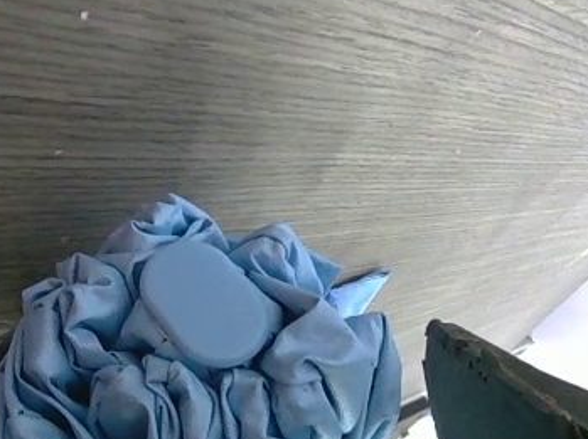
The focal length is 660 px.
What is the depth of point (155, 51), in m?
0.092
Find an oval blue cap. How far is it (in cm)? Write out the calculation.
Location: (218, 317)
Edges: (153, 255), (255, 353)
Size in pixels = sqrt((255 - 153)^2 + (353 - 255)^2) = 141 px
Physical size: about 2.0 cm
Distance from the camera = focal length * physical size / size in pixels = 660 * 2.0 / 141 = 9.4 cm
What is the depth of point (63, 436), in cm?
8.7
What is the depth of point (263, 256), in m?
0.102
